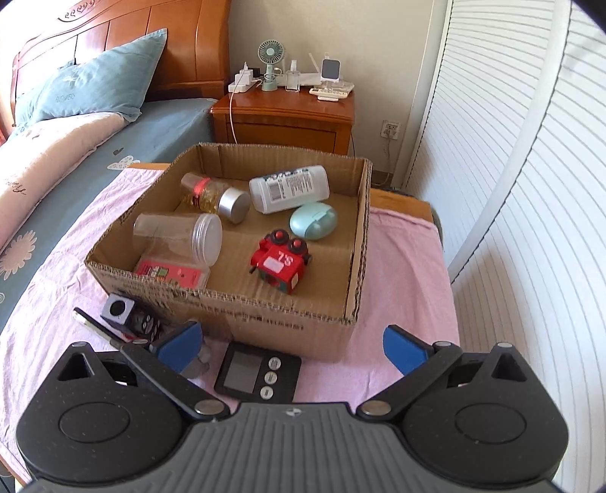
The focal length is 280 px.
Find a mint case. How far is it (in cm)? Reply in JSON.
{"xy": [314, 220], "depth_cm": 31.0}
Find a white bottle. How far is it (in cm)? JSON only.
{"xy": [289, 189], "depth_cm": 31.1}
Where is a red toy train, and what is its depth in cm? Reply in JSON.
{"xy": [282, 262], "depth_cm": 26.1}
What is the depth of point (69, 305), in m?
0.266
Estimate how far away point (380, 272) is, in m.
0.313
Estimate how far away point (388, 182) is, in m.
1.346
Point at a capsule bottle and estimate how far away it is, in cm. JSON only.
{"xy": [212, 195], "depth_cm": 31.4}
